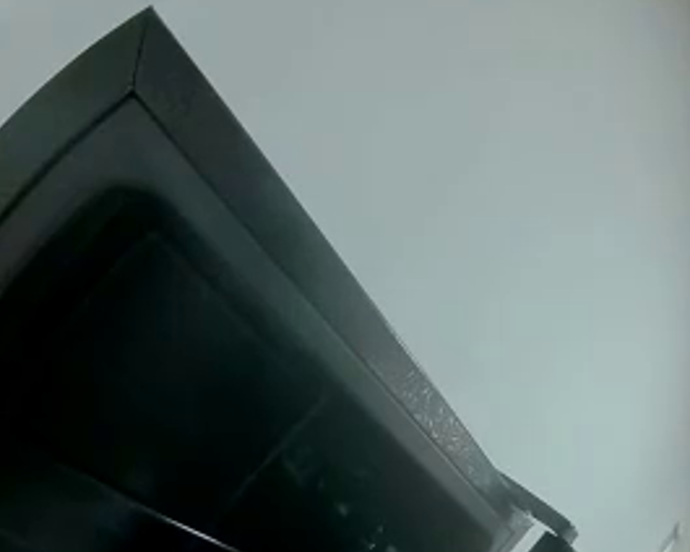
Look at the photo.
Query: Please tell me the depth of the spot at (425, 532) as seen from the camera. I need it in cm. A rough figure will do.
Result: The depth is 23 centimetres.
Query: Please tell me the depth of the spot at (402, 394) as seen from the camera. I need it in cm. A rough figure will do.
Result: The depth is 17 centimetres.
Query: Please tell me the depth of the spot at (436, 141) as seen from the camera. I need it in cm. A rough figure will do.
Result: The depth is 68 centimetres.
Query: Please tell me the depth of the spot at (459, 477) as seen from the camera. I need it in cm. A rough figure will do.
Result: The depth is 19 centimetres.
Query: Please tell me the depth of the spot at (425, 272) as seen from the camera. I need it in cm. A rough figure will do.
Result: The depth is 71 centimetres.
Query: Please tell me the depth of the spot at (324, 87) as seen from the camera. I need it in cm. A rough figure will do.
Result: The depth is 59 centimetres.
